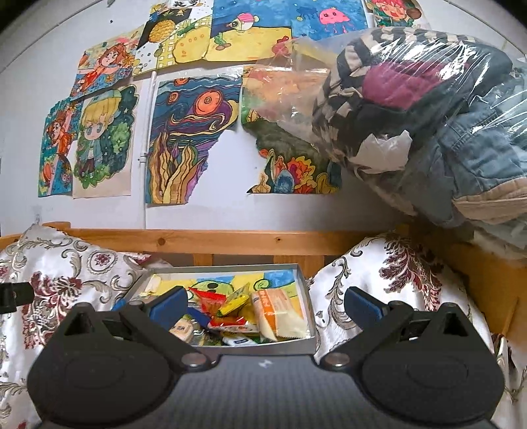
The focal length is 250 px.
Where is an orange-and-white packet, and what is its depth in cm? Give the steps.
Location: (277, 317)
Edges: (257, 320), (295, 311)
Apparent size = √((295 − 257)² + (320 − 311)²) = 39 px
True size ≈ 5.2 cm
Distance = focal length × true size ÷ apparent size = 250 × 5.2 ÷ 39 = 33.3 cm
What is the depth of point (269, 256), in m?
0.562
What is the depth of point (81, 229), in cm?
58.5
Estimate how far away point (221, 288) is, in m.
0.510
